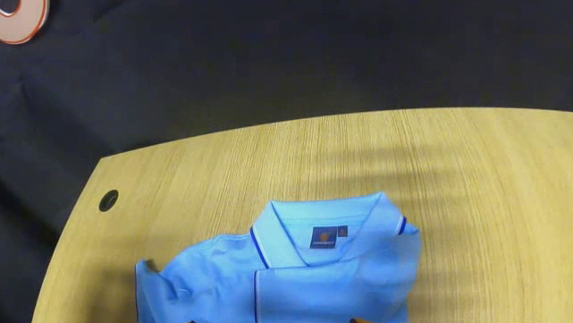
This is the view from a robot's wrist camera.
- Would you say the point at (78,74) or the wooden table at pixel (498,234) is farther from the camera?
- In terms of distance to the camera, between the point at (78,74) and the wooden table at pixel (498,234) the larger belongs to the point at (78,74).
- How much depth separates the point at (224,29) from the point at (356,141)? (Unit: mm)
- Depth-wise, the point at (356,141) exceeds the point at (224,29) by 102 mm.
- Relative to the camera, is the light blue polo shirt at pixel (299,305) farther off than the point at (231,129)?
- No.
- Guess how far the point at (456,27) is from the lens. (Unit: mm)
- The distance from the camera to the point at (456,27) is 259 mm.
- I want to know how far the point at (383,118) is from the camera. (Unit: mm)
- The range from the camera to the point at (383,118) is 424 mm.
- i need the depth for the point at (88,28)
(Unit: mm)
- From the lens, the point at (88,28) is about 268 mm away.
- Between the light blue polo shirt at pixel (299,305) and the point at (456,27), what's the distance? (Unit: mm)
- The 3D distance between the light blue polo shirt at pixel (299,305) and the point at (456,27) comes to 390 mm.
